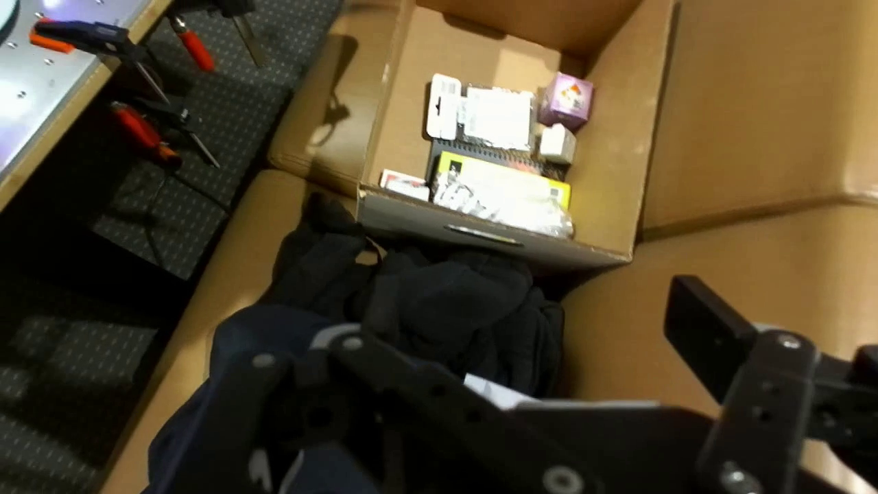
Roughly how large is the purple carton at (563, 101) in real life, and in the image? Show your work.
Physical span: about 7.4 cm
Edges: (543, 96), (590, 108)
Apparent span = sqrt((590 - 543)^2 + (108 - 96)^2) = 49 px
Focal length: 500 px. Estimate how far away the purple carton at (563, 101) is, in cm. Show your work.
Distance from the camera = focal length * physical span / apparent span = 500 * 7.4 / 49 = 75.5 cm
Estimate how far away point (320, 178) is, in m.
0.804
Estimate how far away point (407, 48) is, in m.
0.849
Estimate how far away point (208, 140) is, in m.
1.307
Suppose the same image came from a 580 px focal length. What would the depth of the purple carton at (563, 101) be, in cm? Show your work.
Distance from the camera = focal length * physical span / apparent span = 580 * 7.4 / 49 = 87.6 cm
